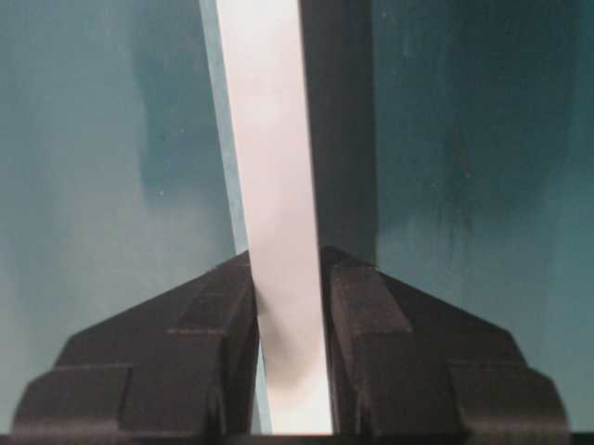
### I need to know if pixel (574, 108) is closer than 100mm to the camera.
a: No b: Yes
a: No

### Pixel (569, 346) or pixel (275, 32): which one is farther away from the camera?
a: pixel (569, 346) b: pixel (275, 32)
a: pixel (569, 346)

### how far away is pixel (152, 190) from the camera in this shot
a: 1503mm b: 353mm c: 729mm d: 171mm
d: 171mm

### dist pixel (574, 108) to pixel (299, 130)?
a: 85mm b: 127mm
a: 85mm

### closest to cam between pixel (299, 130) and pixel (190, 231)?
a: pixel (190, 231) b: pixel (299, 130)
b: pixel (299, 130)

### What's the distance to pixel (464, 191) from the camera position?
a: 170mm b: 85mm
a: 170mm

